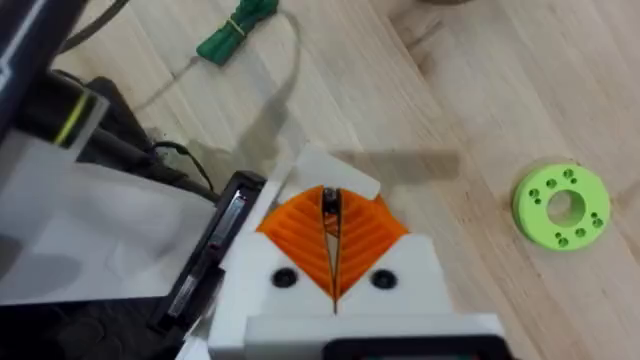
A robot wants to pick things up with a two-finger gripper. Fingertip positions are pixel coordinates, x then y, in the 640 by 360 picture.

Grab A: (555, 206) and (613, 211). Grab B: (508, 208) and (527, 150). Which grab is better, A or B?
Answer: A

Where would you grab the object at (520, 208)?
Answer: [[503, 227], [560, 208]]

